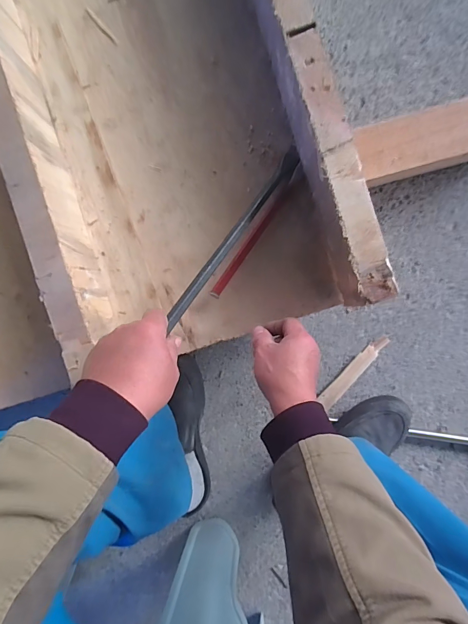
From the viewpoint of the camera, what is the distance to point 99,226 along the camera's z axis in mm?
526

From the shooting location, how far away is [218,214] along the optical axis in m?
0.519

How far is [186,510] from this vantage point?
1.784ft

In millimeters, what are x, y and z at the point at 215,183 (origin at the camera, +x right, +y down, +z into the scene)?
(-27, -186, 518)

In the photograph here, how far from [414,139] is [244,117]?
24.7 centimetres

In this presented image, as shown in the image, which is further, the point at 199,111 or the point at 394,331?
the point at 394,331

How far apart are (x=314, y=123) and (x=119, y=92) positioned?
30.3 centimetres

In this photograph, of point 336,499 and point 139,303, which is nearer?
point 336,499

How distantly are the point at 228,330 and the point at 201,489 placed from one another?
0.879 ft

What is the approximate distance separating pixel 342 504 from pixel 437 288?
45.0cm

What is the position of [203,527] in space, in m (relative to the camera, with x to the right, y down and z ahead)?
(-0.055, 0.386, 0.639)

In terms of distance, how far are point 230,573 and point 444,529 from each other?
0.354 meters

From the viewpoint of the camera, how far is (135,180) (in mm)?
522

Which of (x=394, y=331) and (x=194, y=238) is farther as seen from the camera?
(x=394, y=331)

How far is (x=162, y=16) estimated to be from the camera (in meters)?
0.522

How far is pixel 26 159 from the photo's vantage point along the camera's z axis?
42.9 cm

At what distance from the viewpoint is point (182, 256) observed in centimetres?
51.8

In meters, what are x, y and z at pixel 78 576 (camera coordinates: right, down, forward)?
(-0.292, 0.496, 0.670)

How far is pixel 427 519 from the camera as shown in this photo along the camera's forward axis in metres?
0.414

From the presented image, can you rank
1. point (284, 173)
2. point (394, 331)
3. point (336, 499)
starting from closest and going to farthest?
point (336, 499)
point (284, 173)
point (394, 331)

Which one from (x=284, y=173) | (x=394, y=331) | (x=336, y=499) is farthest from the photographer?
(x=394, y=331)

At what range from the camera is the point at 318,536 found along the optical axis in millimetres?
293

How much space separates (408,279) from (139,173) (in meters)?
0.469
